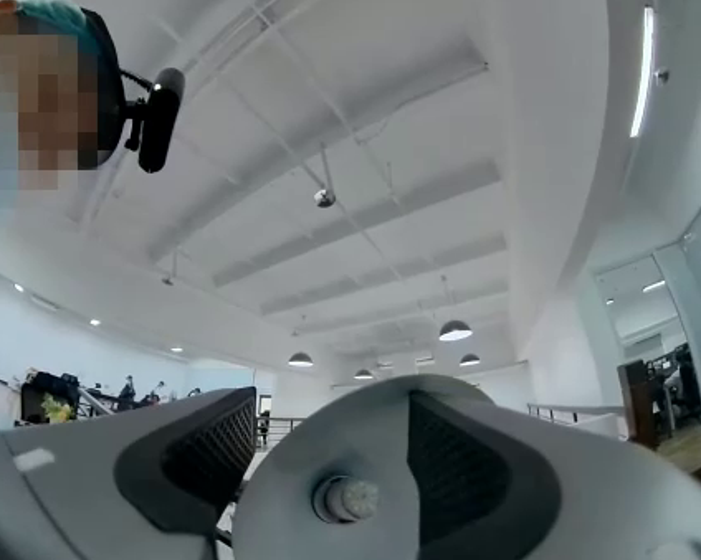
Input: Depth estimate for the spot at (x=510, y=151), please. (in m) Answer in a sentence.
Output: Relative to the camera, the spot at (x=510, y=151) sits at a depth of 2.46 metres.
Input: How far is the spot at (x=427, y=271) from me, looking through this camera? (in m) Answer in a sentence.
Output: From where the picture was taken, the spot at (x=427, y=271) is about 4.76 metres away.
Input: How much further from the camera does the spot at (x=243, y=222) appear to be than the spot at (x=386, y=63)? (in m) Answer in a sentence.
Output: Relative to the camera, the spot at (x=243, y=222) is deeper than the spot at (x=386, y=63) by 1.82 metres.
Input: Estimate the real-world distance between the spot at (x=237, y=238) and the spot at (x=263, y=58). (in m) Answer in a sentence.
Output: distance from the spot at (x=237, y=238) to the spot at (x=263, y=58) is roughly 2.94 metres
